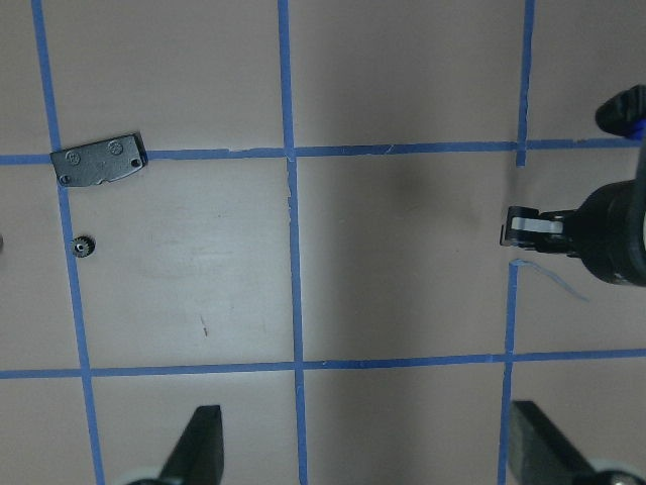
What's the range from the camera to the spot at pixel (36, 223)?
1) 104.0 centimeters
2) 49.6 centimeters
2) 49.6 centimeters

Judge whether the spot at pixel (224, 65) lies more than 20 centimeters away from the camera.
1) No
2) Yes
2) Yes

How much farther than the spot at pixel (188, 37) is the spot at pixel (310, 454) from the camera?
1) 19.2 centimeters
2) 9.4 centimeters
2) 9.4 centimeters

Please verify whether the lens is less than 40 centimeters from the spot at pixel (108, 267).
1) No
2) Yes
1) No

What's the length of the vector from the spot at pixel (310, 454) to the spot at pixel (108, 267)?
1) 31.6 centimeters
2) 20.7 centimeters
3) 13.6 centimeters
1) 31.6 centimeters

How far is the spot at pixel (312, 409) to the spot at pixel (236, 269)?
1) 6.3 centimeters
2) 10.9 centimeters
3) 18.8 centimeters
3) 18.8 centimeters

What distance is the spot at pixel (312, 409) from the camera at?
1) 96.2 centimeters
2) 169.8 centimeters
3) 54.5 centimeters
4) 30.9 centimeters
3) 54.5 centimeters

